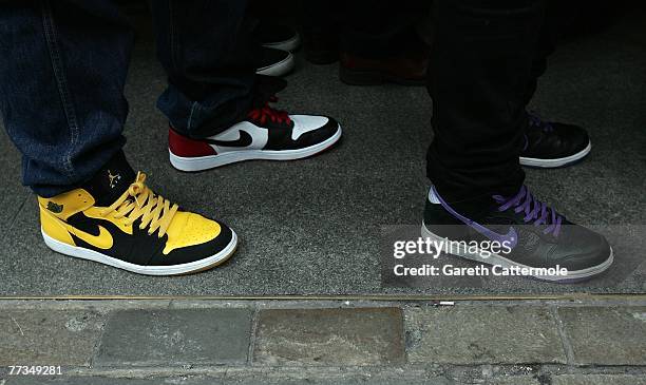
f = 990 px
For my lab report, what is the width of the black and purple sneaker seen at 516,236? about 0.12 meters
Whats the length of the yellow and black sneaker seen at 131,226 about 0.29 meters
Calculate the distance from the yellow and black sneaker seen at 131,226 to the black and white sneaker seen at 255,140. about 0.31 meters
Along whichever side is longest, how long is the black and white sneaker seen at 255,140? about 0.29 meters
